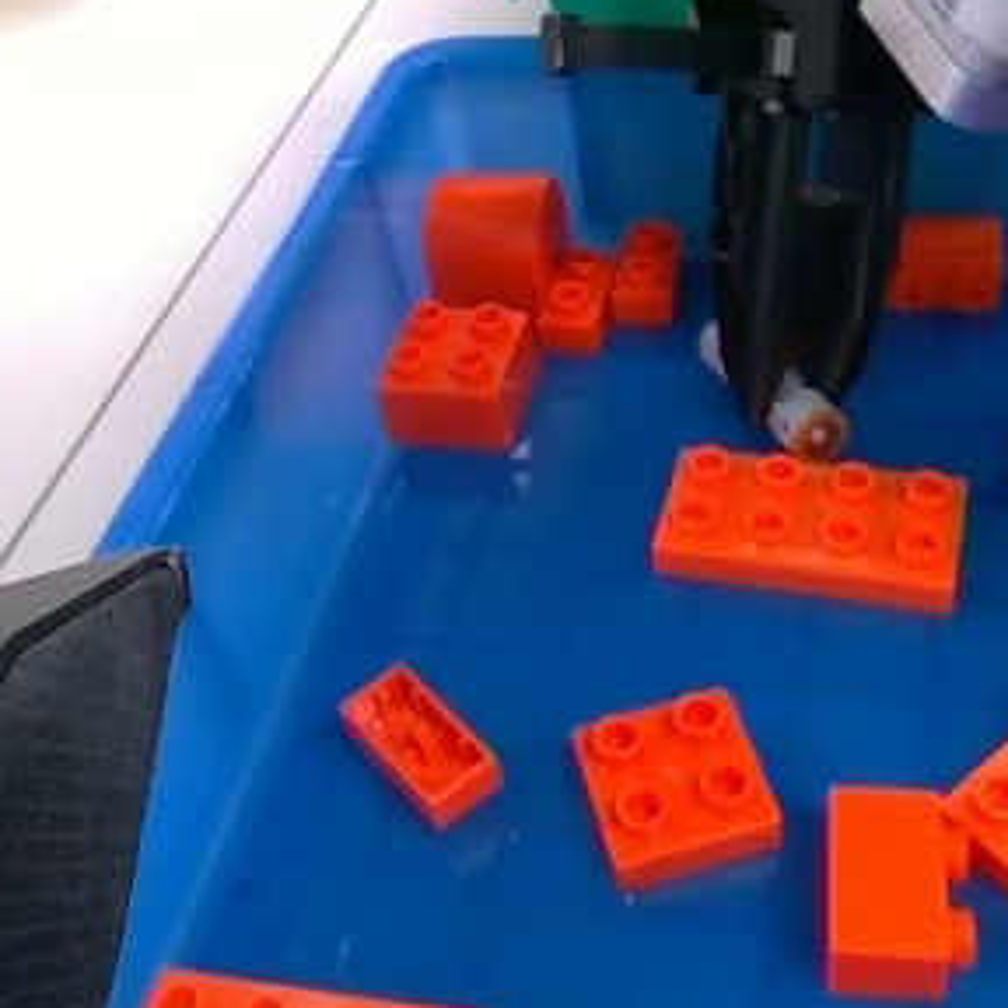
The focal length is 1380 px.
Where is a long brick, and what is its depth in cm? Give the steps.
Pixel: (810, 523)
Edges: (664, 505), (959, 546)
Size in pixels = sqrt((959 - 664)^2 + (546 - 505)^2) = 298 px
Real size: about 6.0 cm
Depth = focal length * real size / size in pixels = 1380 * 6.0 / 298 = 27.8 cm
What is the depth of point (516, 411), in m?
0.328
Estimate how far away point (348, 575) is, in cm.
30.4
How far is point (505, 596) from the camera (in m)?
0.293
